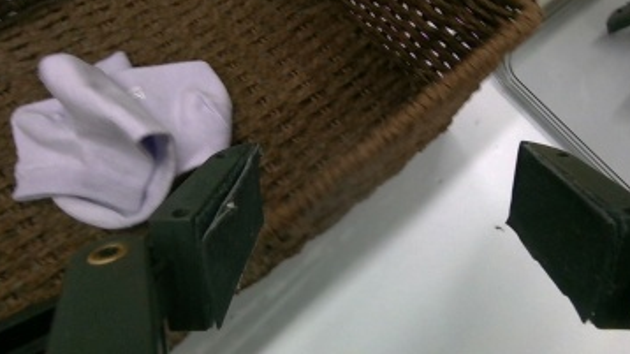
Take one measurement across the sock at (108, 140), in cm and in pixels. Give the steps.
Actual size ~ 12.6 cm
Edges: (14, 140), (229, 140)
Size in the image = 229 - 14 = 215 px
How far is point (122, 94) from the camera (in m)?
0.218
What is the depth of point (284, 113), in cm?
25.6
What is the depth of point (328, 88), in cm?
26.7
